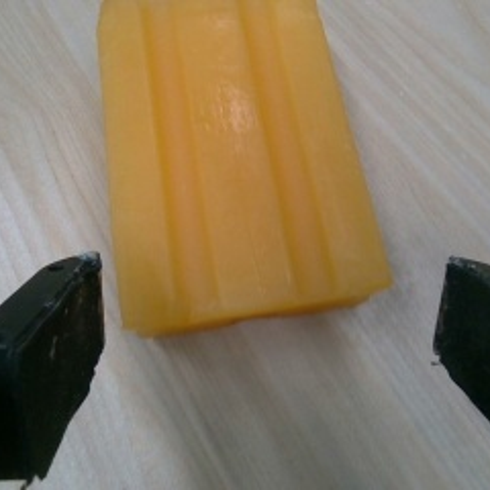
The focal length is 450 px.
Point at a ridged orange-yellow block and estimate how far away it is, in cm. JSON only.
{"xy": [246, 233], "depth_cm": 12.2}
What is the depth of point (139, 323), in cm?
11.8
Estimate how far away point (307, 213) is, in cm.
12.3
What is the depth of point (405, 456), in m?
0.13
